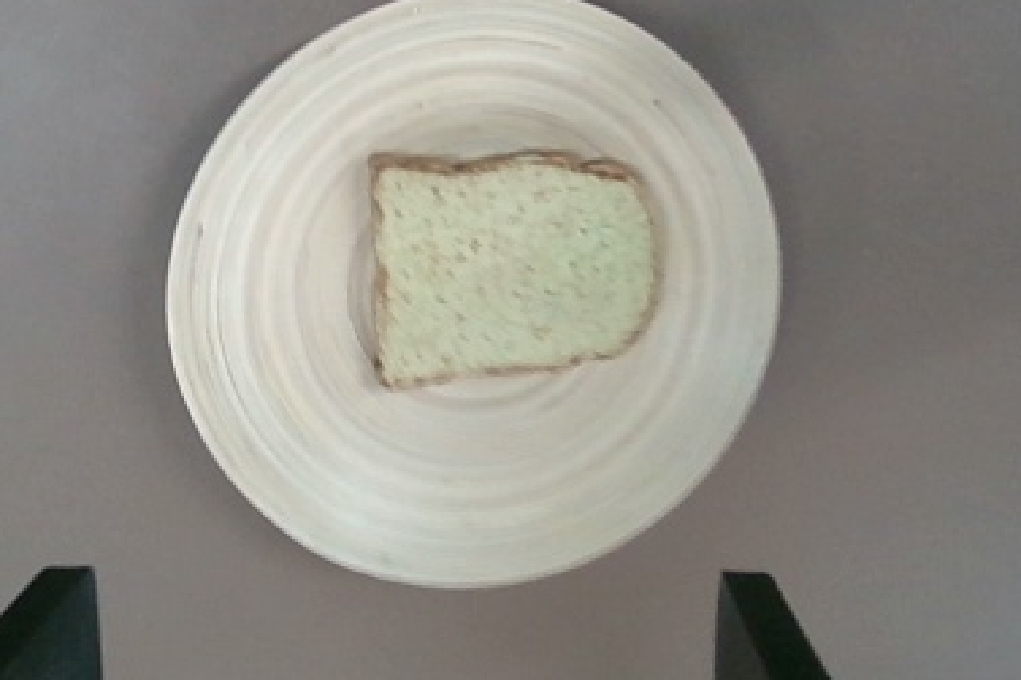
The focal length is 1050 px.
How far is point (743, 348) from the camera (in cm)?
55.1
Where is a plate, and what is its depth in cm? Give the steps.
Location: (494, 480)
Edge pixels: (257, 506), (691, 71)
Apparent size = √((691 − 257)² + (506 − 71)²) = 614 px
Physical size ≈ 30.9 cm
Distance from the camera = focal length × physical size / apparent size = 1050 × 30.9 / 614 = 52.8 cm
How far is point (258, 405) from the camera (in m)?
0.524
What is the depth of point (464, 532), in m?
0.556
